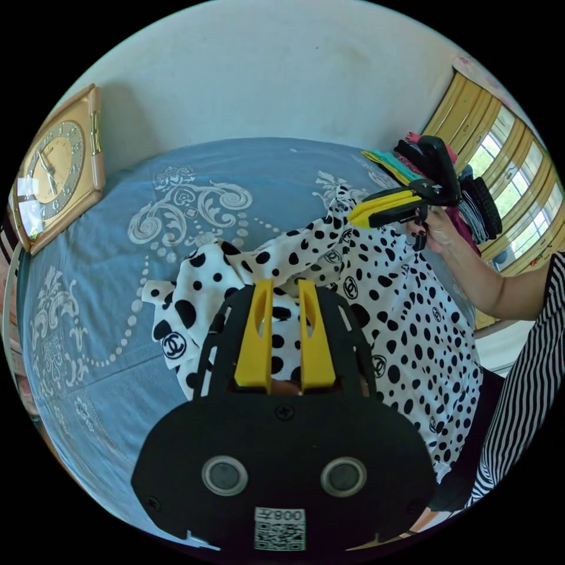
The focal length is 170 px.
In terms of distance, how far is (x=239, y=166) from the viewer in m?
0.408

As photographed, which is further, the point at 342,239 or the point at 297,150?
the point at 297,150

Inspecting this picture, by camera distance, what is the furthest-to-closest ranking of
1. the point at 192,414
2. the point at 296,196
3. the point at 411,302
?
the point at 296,196, the point at 411,302, the point at 192,414

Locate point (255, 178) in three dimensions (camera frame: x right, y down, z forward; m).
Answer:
(-0.083, -0.301, 0.397)

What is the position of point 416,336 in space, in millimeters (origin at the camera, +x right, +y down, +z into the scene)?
(306, 116, 303)

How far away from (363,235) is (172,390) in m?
0.497

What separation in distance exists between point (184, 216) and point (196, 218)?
0.097ft

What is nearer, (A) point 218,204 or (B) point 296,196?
(A) point 218,204

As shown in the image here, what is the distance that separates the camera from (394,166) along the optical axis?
73.4cm

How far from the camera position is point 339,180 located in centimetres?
51.3

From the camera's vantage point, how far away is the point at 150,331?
0.644 feet

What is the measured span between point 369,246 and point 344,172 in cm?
42.7

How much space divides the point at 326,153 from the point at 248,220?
63.8 cm

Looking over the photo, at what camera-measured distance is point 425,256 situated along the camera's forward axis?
458 mm

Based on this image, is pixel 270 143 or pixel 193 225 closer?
pixel 193 225

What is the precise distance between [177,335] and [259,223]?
26.2cm

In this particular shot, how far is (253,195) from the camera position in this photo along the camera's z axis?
366mm

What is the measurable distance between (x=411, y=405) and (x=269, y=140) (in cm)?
98.7

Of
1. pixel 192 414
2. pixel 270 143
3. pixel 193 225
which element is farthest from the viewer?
pixel 270 143

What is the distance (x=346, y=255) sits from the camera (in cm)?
33.0

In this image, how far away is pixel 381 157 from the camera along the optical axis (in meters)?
0.768

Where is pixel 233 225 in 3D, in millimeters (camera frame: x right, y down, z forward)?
(-106, -127, 315)

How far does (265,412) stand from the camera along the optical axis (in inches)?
1.83
